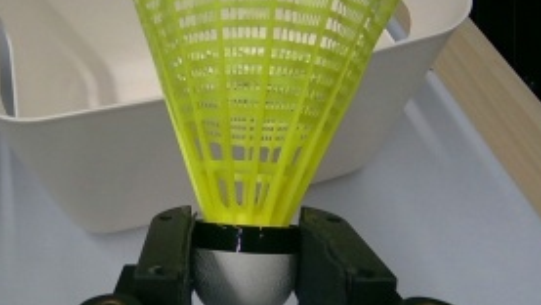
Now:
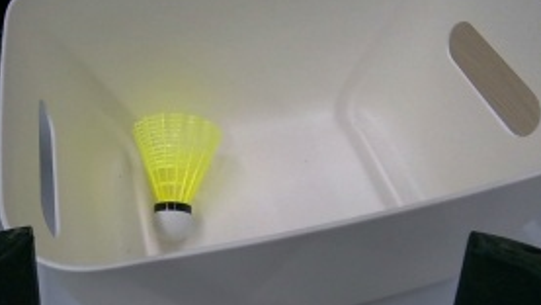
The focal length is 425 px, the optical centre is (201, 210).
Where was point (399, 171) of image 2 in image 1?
hidden
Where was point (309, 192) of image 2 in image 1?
hidden
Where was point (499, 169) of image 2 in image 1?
hidden
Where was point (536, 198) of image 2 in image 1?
[387, 80]
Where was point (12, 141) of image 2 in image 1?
out of view
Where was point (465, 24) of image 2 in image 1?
out of view
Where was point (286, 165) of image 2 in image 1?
hidden
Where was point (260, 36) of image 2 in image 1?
out of view
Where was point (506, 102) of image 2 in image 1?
hidden
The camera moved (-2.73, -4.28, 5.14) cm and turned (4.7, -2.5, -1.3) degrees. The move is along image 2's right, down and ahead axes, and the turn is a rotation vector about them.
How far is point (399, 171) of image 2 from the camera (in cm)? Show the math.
Match in image 1: hidden, so can't triangulate
Depth ≈ 32.3 cm
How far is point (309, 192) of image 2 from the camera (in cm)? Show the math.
Match in image 1: hidden, so can't triangulate
Depth ≈ 31.9 cm
